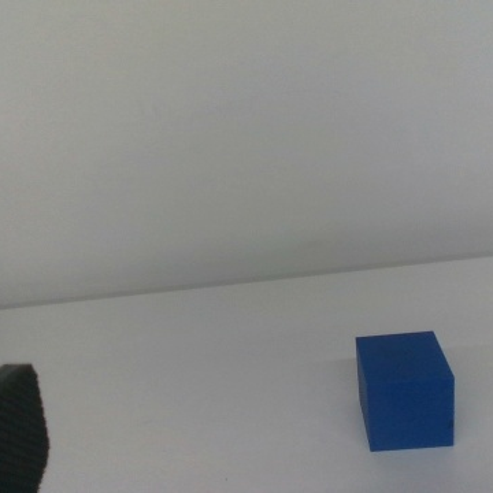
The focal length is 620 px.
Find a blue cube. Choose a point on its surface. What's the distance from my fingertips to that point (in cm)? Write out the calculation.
Where the fingertips would meet: pixel (286, 398), depth ≈ 11.9 cm
Blue cube: pixel (406, 392), depth ≈ 35.3 cm
Ahead = object depth − fingertip depth = 35.3 − 11.9 = 23.4 cm
Right of the fingertips ≈ 7.5 cm
Down from the fingertips ≈ 5.3 cm
Straight-line distance = √(ahead² + right² + down²) = √(23.4² + 7.5² + 5.3²) = 25.1 cm
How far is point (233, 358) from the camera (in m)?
0.483
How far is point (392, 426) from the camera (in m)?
0.362
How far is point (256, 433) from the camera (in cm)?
40.3
